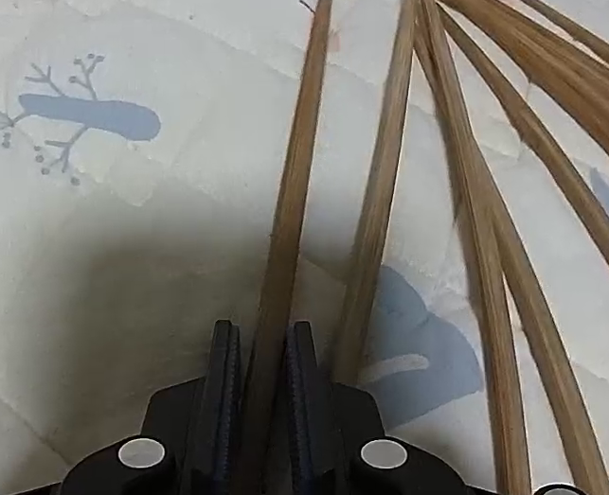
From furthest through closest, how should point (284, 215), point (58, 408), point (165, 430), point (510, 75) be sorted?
point (510, 75) > point (284, 215) > point (58, 408) > point (165, 430)

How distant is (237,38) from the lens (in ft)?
0.66

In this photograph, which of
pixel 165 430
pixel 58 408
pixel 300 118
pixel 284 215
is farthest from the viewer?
pixel 300 118

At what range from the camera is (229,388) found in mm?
101

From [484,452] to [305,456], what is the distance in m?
0.06

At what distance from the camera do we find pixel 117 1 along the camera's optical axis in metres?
0.21

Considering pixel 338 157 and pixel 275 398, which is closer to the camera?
pixel 275 398

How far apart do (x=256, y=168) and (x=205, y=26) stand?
73 millimetres

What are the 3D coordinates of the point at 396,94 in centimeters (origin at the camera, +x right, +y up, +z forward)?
(3.1, 5.1, 19.1)

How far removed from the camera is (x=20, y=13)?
0.637 ft

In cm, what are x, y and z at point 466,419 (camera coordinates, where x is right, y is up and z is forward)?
(3.8, -4.0, 12.9)

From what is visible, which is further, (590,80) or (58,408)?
(590,80)

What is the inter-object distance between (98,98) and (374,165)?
3.52 inches

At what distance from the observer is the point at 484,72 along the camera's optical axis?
0.20 meters

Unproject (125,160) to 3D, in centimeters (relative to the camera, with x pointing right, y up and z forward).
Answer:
(-5.1, 2.5, 16.0)

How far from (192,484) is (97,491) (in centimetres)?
1.4

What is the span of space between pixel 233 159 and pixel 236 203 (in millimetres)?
16

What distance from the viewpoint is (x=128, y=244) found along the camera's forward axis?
0.14 m

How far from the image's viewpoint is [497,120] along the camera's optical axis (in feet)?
0.63

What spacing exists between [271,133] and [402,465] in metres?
0.12

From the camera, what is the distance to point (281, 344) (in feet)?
0.44

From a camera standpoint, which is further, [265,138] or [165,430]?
[265,138]

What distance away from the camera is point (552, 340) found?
142mm
